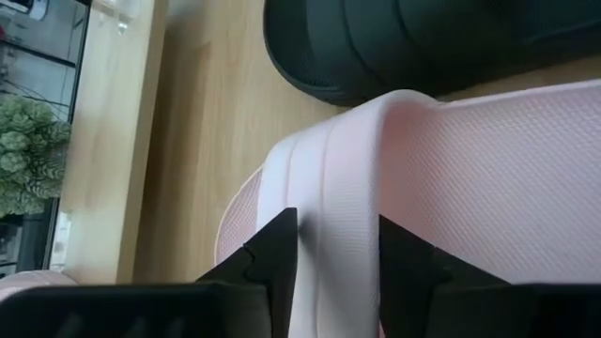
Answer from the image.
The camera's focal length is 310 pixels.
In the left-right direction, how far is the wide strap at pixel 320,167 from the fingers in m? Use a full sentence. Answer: Relative to the jaws, the side-to-side position of the wide strap at pixel 320,167 is 0.004 metres to the left.
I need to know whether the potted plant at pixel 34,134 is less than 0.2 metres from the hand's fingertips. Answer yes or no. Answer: No.
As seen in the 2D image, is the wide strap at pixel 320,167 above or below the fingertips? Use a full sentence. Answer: The wide strap at pixel 320,167 appears above the fingertips in the 2D image.
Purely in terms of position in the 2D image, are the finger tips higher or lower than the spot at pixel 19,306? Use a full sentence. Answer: In the 2D image, the finger tips appear higher than the spot at pixel 19,306.
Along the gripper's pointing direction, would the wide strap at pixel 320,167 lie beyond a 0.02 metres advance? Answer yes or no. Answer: No.
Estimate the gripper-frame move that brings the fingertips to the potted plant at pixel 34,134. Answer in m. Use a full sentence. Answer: Measured from the fingertips in the gripper's frame, the potted plant at pixel 34,134 lies 0.318 metres to the left, 0.022 metres down and 0.239 metres forward.
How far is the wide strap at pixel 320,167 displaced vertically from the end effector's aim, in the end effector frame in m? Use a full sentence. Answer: Looking through the wrist camera, the vertical separation between the gripper's forward line and the wide strap at pixel 320,167 is 0.020 metres up.
